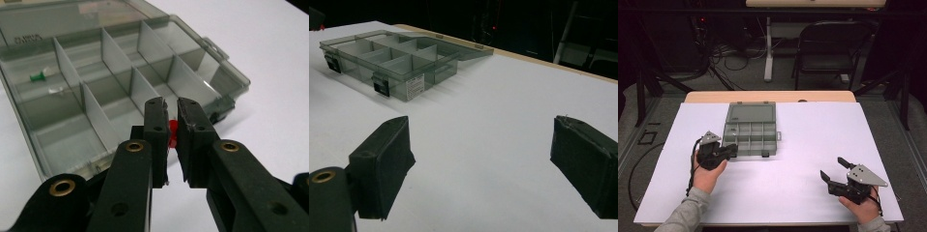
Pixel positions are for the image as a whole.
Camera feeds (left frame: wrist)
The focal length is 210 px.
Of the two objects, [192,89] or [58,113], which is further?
[192,89]

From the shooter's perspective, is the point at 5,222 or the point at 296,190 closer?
the point at 296,190

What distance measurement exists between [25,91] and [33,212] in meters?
0.18

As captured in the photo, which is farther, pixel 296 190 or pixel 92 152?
pixel 92 152

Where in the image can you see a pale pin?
(56, 90)

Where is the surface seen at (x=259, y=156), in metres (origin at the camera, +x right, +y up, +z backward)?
(0.105, -0.041, -0.208)

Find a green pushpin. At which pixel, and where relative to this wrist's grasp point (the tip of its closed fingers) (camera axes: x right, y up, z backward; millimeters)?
(39, 75), offset (-122, 35, -102)

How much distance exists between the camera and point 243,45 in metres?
0.32

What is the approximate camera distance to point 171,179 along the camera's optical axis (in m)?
0.18

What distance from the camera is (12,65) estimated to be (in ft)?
0.63

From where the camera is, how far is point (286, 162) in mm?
211

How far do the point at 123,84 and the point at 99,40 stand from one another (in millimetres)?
64

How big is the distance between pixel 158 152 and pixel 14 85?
185 mm

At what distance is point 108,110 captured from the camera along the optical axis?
0.672 feet

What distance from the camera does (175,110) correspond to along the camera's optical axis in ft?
0.73

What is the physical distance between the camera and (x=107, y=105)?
8.19 inches

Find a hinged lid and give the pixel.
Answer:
(63, 17)

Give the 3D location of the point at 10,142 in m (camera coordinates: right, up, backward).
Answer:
(-0.117, -0.022, -0.170)

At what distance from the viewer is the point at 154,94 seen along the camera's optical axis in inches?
6.98

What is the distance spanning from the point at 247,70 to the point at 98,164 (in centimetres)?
24.5
